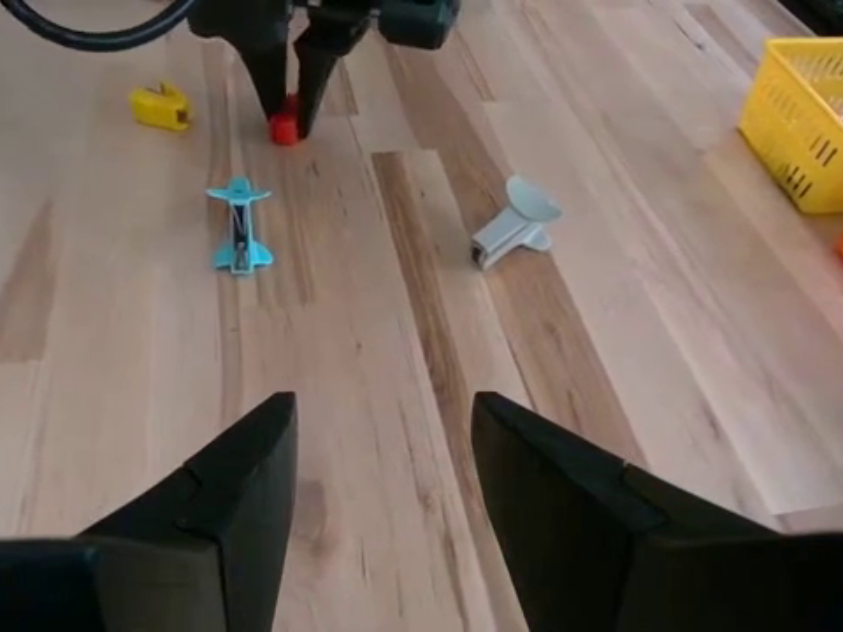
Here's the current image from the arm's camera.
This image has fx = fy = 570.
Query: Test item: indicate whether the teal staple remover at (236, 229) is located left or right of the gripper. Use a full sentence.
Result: With respect to the fingers, the teal staple remover at (236, 229) is located on the left.
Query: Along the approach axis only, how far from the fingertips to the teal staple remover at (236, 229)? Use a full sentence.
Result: The forward distance from the fingertips along the approach axis to the teal staple remover at (236, 229) is 8.3in.
